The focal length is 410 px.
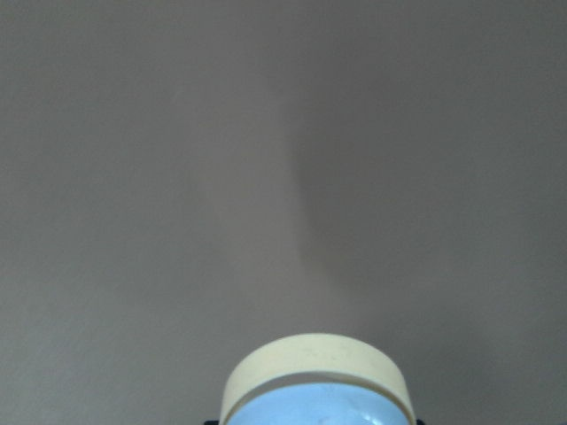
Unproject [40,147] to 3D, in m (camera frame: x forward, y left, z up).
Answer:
(0.179, 0.106, 0.029)

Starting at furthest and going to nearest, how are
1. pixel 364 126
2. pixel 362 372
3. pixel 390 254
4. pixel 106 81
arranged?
pixel 390 254, pixel 364 126, pixel 106 81, pixel 362 372

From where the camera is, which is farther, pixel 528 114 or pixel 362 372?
pixel 528 114

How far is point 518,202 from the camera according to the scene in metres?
0.219

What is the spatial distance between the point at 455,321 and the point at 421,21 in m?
0.161

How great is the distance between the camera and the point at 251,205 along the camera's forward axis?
20.2cm

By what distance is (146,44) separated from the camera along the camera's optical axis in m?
0.172

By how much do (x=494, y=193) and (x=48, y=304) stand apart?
235mm

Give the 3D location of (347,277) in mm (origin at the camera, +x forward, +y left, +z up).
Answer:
(220, -34, -34)

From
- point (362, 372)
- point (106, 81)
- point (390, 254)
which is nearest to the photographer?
point (362, 372)

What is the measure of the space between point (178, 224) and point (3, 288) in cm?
8.9

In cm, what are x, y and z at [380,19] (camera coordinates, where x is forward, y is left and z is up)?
(18.6, -4.4, 8.8)

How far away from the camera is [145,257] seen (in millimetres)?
198

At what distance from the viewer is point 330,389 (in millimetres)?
110

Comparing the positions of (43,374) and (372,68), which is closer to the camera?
(372,68)

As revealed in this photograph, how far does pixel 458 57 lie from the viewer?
19.4 cm

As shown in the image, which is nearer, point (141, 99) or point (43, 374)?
point (141, 99)

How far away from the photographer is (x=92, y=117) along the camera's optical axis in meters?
0.178

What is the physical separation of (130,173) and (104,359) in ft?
0.338

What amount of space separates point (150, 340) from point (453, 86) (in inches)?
7.74

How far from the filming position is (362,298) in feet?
0.737

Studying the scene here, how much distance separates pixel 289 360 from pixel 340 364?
15 mm

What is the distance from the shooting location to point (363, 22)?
0.185 metres
